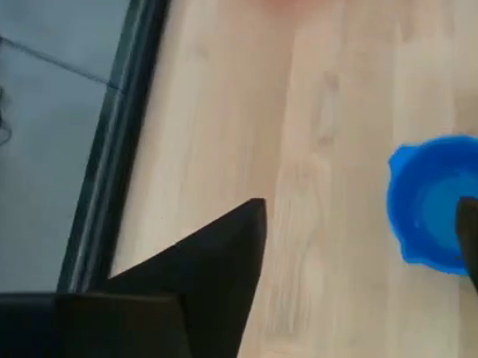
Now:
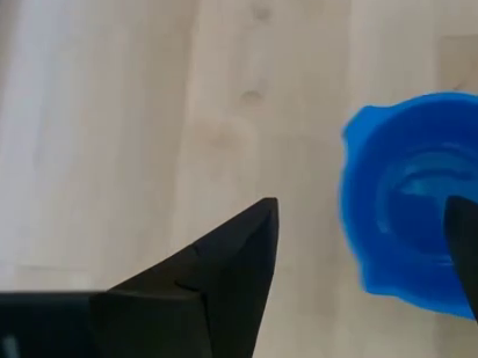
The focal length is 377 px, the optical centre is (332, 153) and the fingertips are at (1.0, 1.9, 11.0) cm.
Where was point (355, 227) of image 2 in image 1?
[398, 222]
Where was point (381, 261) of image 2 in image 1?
[414, 241]
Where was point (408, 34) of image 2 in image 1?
[435, 94]
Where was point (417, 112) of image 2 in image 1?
[435, 149]
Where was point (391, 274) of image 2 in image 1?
[421, 249]
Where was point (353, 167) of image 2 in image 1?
[395, 185]
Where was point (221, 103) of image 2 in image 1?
[304, 146]
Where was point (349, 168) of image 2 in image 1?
[393, 186]
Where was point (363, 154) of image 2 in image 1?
[402, 177]
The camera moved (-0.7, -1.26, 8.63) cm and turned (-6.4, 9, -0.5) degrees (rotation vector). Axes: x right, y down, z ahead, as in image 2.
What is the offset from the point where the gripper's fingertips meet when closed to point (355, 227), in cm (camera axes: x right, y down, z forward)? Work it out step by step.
In image 1: (398, 222)
Lens distortion: small
With the camera's turn undone = (398, 222) rotated by (6.4, -9, 0.5) degrees = (337, 179)
Parallax in y = 179 - 227 = -48 px
Pixels from centre = 179 - 153 = 26 px
Depth = (focal length · move down - pixels from centre · move ahead) / parallax = (377 · (-1.26) - 26 · 8.63) / (-48) = (-475.02 - 224.38) / (-48) = -699.4 / (-48) = 14.6 cm
Right of the camera = (x - centre x) · depth / focal length = (355 - 332) · 14.6 / 377 = 0.9 cm
Down from the camera = (y - centre y) · depth / focal length = (227 - 153) · 14.6 / 377 = 2.9 cm
From the fingertips = (right, down, depth) - fingertips = (0.9, 2.9, 14.6) - (1.0, 1.9, 11.0) = (-0.1, 1.0, 3.6) cm
Between the fingers? no
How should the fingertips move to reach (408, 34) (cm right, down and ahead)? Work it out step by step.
In image 1: (435, 94)
Lens distortion: small
With the camera's turn undone = (435, 94) rotated by (6.4, -9, 0.5) degrees = (376, 53)
Parallax in x = 376 - 408 = -32 px
Pixels from centre = 376 - 332 = 44 px
Depth = (focal length · move right - pixels from centre · move ahead) / parallax = (377 · (-0.7) - 44 · 8.63) / (-32) = (-263.9 - 379.72) / (-32) = -643.62 / (-32) = 20.1 cm
Right of the camera = (x - centre x) · depth / focal length = (408 - 332) · 20.1 / 377 = 4.1 cm
Down from the camera = (y - centre y) · depth / focal length = (34 - 153) · 20.1 / 377 = -6.3 cm
From the fingertips = (right, down, depth) - fingertips = (4.1, -6.3, 20.1) - (1.0, 1.9, 11.0) = (3.1, -8.2, 9.1) cm
Between the fingers? no
